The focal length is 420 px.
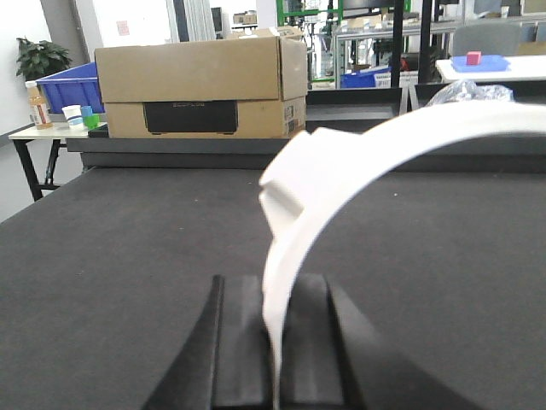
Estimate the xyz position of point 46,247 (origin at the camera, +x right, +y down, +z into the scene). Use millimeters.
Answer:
(-399, 99, 753)

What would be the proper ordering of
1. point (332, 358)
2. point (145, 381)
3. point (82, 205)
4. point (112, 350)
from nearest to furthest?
point (332, 358)
point (145, 381)
point (112, 350)
point (82, 205)

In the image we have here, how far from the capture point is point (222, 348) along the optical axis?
3.26 inches

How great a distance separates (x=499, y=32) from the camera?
2385 millimetres

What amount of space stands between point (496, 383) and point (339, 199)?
1.412ft

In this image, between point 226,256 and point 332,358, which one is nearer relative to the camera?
point 332,358

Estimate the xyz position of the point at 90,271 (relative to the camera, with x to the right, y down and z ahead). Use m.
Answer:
(-0.285, 0.126, 0.668)

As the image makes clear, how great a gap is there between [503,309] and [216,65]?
0.721m

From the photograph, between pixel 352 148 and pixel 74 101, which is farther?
pixel 74 101

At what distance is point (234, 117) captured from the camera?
97.1 cm

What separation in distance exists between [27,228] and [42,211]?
0.252 feet

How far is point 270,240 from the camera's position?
69.7 cm

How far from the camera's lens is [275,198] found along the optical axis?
109 millimetres

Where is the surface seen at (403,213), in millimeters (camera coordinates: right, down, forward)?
(229, 39, 735)

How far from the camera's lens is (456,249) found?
0.625 metres

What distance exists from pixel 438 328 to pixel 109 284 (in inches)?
17.93

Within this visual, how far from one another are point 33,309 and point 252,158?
21.04 inches

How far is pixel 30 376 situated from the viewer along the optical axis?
48.2 cm

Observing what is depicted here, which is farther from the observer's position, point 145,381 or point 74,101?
point 74,101

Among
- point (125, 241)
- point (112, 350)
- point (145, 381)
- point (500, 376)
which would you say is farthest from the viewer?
point (125, 241)

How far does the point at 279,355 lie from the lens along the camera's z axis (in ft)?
0.273

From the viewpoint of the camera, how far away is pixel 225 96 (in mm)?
953

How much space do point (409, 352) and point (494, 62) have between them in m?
1.792
